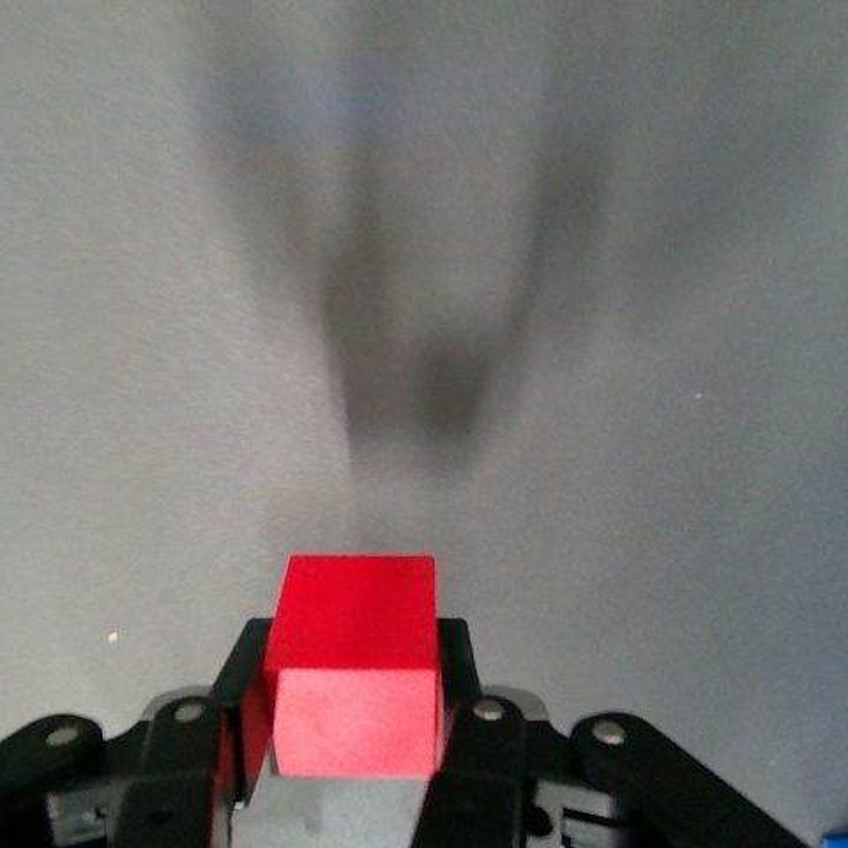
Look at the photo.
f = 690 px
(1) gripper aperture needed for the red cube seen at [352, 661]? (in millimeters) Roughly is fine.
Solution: 33 millimetres
